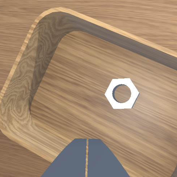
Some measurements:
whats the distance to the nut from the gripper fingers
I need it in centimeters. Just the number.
18.3

